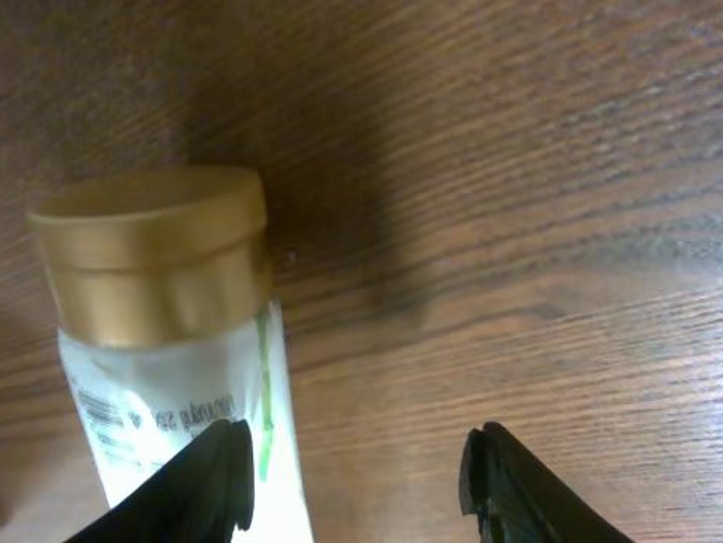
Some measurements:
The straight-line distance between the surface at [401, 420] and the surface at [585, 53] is 99 mm.
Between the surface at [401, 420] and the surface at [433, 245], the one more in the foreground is the surface at [433, 245].
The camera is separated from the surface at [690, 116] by 92 mm.
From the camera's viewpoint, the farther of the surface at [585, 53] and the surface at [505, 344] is the surface at [505, 344].
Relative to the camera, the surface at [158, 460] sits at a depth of 103 mm.
